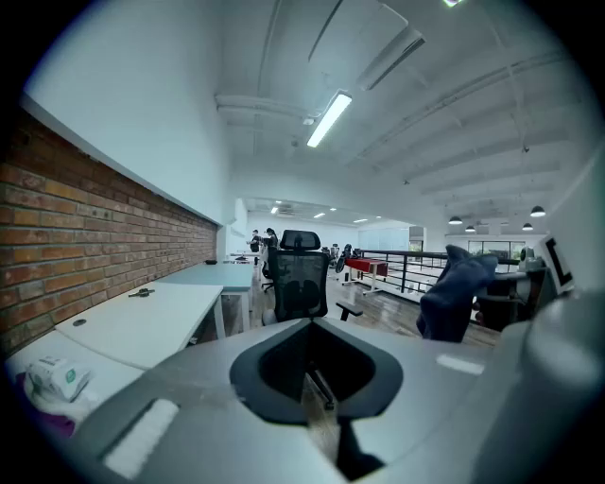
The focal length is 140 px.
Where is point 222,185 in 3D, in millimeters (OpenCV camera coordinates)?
(-1508, -1142, 2210)

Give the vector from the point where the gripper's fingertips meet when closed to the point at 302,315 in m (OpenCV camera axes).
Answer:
(-0.042, 0.468, 0.966)

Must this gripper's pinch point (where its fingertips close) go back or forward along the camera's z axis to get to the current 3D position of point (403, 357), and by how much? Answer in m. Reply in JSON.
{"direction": "back", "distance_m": 0.060}

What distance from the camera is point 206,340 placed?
3.950ft

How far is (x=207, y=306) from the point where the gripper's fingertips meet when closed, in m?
0.745

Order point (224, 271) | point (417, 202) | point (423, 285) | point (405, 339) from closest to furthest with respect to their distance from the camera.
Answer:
point (405, 339) < point (224, 271) < point (423, 285) < point (417, 202)

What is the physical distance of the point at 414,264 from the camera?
265.2 centimetres

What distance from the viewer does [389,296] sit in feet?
9.178

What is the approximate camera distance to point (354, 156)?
313.4 cm

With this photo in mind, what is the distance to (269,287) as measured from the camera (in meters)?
3.223

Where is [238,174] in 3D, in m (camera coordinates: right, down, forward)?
(-1.472, -1.620, 2.695)

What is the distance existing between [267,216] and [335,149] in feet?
11.082

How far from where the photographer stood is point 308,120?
1523mm

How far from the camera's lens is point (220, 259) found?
2634mm

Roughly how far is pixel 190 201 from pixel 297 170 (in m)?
2.591

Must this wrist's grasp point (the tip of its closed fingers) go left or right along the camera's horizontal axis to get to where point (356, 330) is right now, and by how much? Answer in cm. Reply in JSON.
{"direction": "right", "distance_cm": 2.4}

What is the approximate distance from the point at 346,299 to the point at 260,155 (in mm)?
3648

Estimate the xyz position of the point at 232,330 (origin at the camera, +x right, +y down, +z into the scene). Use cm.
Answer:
(-91.2, 98.2, 148.7)

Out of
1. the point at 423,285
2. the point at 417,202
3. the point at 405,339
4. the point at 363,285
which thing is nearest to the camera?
the point at 405,339

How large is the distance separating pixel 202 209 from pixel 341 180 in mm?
3321

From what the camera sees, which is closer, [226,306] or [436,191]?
[226,306]

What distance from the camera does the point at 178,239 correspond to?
3.837ft

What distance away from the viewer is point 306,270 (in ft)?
3.762

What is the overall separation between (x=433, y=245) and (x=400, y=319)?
459.3 cm

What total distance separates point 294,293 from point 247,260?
1.685 metres

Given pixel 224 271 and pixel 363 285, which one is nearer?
pixel 224 271

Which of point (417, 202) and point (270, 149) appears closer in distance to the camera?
point (270, 149)
